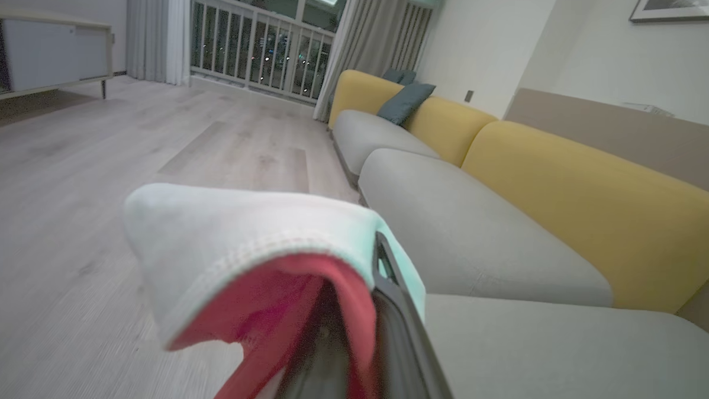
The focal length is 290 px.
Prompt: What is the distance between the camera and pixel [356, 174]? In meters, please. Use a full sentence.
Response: From where the picture was taken, pixel [356, 174] is about 1.902 m away.

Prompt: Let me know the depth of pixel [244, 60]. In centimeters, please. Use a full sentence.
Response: The distance from the camera to pixel [244, 60] is 382.9 cm.

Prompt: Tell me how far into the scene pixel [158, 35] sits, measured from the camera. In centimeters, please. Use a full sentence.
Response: Pixel [158, 35] lies at roughly 299.7 cm from the camera.

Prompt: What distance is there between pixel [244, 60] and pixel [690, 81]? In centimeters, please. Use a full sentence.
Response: The estimated distance from pixel [690, 81] to pixel [244, 60] is 415.6 cm.

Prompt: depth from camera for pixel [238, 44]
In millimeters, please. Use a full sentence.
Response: Pixel [238, 44] has a depth from the camera of 3716 mm.

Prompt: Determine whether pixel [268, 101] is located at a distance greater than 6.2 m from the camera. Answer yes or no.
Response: no

